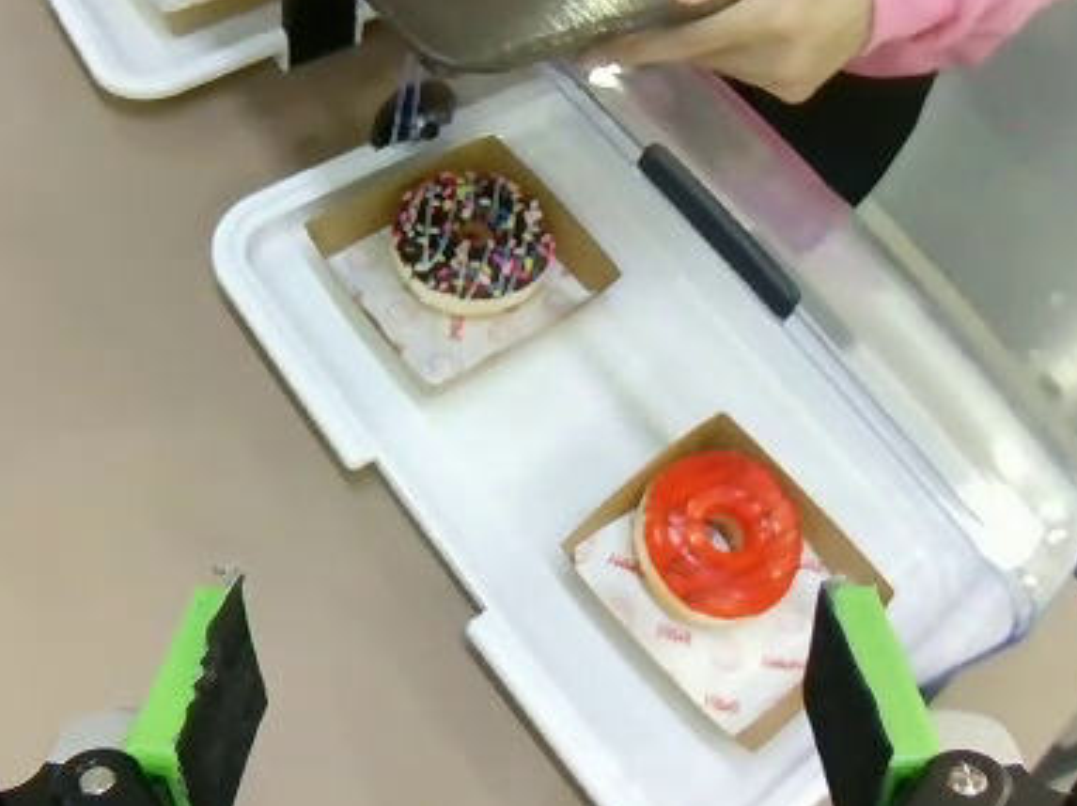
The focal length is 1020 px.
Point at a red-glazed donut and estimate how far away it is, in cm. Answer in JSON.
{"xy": [720, 542], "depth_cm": 52.5}
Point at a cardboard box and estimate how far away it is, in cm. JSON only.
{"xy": [362, 212], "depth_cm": 60.4}
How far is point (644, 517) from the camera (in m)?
0.522
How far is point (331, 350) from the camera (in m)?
0.564
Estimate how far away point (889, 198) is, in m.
2.078
